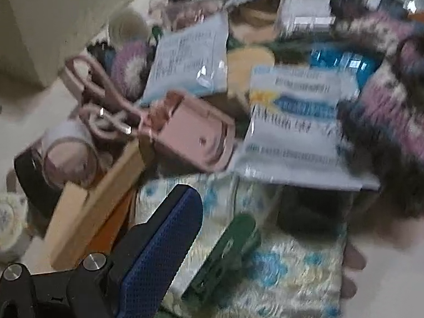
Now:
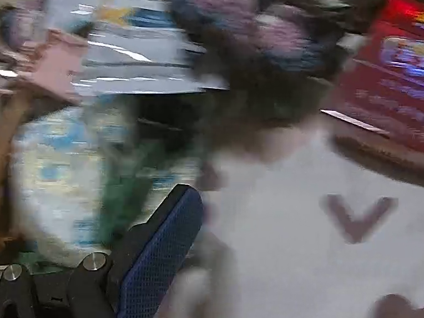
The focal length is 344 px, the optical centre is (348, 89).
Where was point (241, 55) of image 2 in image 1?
[402, 162]
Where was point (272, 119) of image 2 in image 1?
[408, 212]
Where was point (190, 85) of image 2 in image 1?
[349, 182]
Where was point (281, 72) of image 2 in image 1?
[423, 176]
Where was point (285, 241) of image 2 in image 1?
[419, 313]
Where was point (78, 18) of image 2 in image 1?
[201, 82]
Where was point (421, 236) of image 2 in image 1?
out of view
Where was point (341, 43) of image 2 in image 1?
out of view
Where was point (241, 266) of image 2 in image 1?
out of view
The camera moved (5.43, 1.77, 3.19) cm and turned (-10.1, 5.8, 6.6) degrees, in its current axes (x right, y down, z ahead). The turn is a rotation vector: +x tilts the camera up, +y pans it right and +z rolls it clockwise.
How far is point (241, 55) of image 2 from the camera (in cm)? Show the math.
In image 1: (402, 162)
Lens distortion: too large to triangulate
Depth by eye ≈ 13.2 cm
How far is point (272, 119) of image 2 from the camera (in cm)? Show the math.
In image 1: (408, 212)
Lens distortion: too large to triangulate
Depth by eye ≈ 16.0 cm
